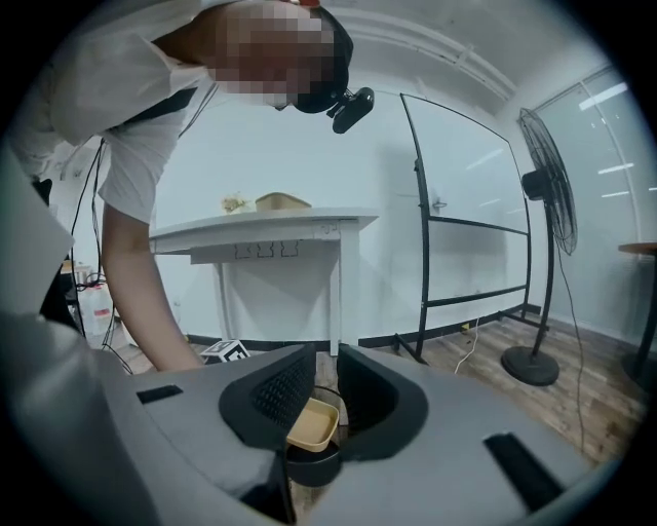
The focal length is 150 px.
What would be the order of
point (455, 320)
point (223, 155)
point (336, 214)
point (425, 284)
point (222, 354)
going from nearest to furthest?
point (222, 354)
point (336, 214)
point (425, 284)
point (223, 155)
point (455, 320)

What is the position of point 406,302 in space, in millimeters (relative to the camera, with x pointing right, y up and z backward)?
(544, -262, -1016)

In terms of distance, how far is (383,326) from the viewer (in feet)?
3.34

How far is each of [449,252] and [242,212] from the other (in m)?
1.48

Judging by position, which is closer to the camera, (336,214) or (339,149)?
(336,214)

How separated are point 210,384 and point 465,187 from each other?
1180 millimetres

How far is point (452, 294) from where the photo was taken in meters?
1.03

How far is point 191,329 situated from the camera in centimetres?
97.0

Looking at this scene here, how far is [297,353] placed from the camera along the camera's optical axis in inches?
3.67

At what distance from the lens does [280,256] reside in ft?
1.99

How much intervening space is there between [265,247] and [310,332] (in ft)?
2.19

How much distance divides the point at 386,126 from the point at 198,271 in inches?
71.50

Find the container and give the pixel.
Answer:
[312, 425]

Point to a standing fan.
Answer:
(545, 195)

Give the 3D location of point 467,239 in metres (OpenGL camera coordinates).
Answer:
(1.134, 0.210, -1.012)

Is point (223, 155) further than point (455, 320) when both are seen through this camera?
No

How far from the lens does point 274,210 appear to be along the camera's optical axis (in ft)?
1.19

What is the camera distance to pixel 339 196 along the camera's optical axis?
960 mm

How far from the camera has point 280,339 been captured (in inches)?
38.76
